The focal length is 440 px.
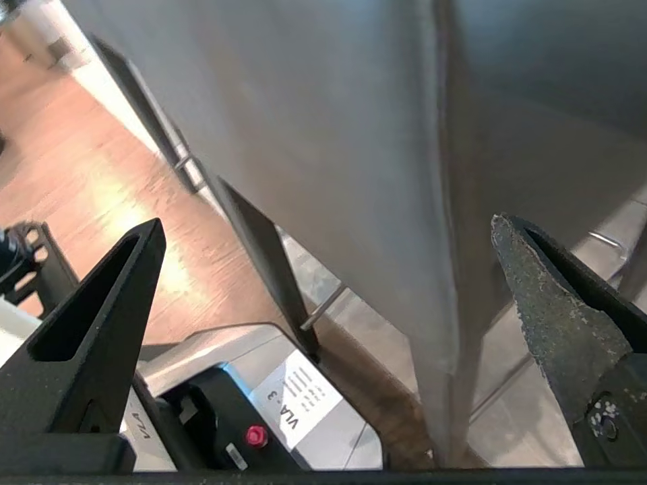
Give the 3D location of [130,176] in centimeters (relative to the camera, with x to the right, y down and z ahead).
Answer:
(-64.8, -22.3, 141.9)

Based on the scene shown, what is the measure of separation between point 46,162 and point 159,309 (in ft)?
3.335

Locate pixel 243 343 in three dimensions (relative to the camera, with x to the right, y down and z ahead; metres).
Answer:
(-0.125, 0.157, 0.670)

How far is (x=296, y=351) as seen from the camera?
65.5cm

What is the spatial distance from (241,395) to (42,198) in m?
1.296

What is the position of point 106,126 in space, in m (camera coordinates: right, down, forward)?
(-0.856, -0.460, 1.663)

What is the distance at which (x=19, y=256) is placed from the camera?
21.06 inches

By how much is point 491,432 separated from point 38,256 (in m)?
0.742

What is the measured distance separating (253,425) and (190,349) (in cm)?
15.4

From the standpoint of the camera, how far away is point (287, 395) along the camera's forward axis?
62.5 centimetres

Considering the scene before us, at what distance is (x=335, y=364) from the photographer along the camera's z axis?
0.859m

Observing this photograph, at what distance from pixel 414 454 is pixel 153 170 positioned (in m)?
1.139

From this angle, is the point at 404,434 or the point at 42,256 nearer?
the point at 42,256

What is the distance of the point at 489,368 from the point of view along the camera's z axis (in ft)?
2.583

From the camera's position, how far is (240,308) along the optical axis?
0.994 m

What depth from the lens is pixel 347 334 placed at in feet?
2.909

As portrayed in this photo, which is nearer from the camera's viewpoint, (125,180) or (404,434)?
(404,434)

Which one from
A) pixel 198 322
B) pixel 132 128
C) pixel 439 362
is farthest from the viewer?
pixel 132 128

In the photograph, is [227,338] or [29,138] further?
[29,138]

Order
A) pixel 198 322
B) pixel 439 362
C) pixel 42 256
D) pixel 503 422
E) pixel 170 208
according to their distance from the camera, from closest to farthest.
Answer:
1. pixel 439 362
2. pixel 42 256
3. pixel 503 422
4. pixel 198 322
5. pixel 170 208

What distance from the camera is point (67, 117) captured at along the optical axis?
1.815m

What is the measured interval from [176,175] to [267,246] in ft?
2.798

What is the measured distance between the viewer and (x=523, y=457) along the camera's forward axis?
27.19 inches
